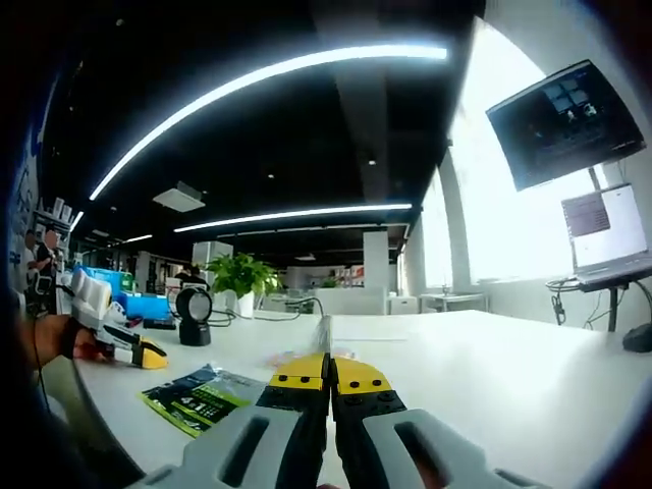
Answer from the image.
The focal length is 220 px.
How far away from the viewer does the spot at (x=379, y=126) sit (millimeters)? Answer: 2279mm.
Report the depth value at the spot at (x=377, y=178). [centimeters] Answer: 342.3cm.
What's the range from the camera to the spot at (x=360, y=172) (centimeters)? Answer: 327.1cm.
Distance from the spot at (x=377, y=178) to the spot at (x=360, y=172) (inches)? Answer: 13.5in.
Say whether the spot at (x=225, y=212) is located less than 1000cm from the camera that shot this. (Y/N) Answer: Y.
